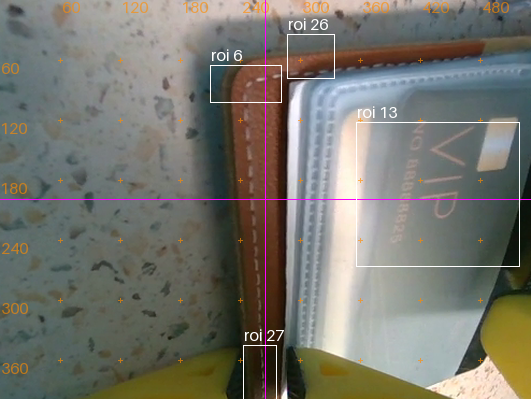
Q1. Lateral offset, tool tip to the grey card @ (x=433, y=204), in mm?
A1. Right 35 mm

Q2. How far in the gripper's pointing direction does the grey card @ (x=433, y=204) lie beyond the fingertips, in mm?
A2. Around 12 mm

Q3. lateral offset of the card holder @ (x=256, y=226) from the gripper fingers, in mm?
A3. Left 2 mm

